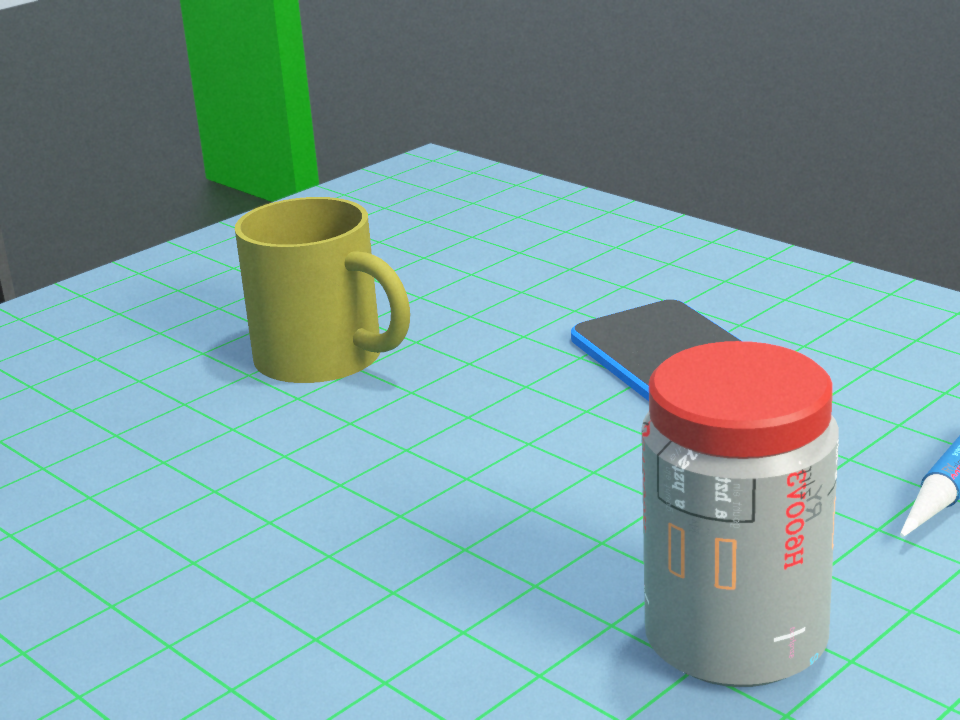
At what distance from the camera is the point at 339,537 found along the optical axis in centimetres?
69.1

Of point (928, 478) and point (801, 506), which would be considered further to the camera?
point (928, 478)

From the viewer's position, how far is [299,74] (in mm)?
3474

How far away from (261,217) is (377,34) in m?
4.198

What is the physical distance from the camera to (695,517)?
1.803ft

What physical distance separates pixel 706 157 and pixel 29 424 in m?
3.087

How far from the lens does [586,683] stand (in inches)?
23.26

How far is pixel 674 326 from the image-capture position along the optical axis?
0.840 m

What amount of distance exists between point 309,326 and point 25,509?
0.171 metres

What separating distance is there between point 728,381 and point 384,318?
0.364 m

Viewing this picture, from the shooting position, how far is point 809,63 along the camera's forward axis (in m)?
4.374

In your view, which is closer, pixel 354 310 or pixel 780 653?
pixel 780 653

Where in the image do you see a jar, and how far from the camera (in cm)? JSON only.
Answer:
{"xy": [739, 512], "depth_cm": 54.2}

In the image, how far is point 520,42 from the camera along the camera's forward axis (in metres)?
4.745

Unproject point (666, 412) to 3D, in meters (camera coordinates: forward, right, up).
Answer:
(0.546, 0.065, -0.018)

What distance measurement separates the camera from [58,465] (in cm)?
76.3

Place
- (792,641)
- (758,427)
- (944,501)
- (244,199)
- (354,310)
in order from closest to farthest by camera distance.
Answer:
1. (758,427)
2. (792,641)
3. (944,501)
4. (354,310)
5. (244,199)

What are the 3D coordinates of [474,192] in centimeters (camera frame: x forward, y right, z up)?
(106.1, -0.4, 11.3)
